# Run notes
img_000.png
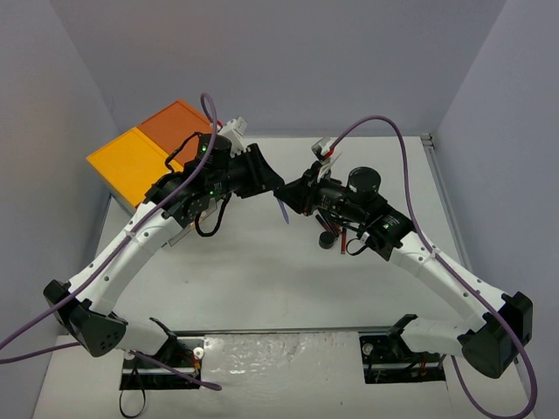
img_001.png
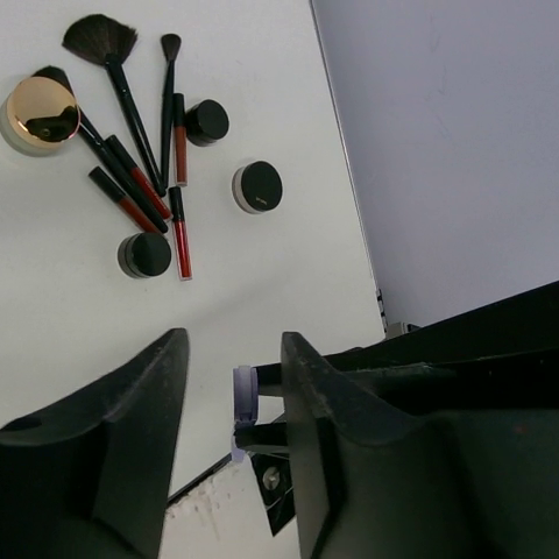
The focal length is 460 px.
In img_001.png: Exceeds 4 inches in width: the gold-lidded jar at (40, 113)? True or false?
false

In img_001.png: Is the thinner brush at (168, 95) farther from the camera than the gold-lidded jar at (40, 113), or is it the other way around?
the thinner brush

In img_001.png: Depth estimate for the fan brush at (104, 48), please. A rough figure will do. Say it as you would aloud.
eighteen inches

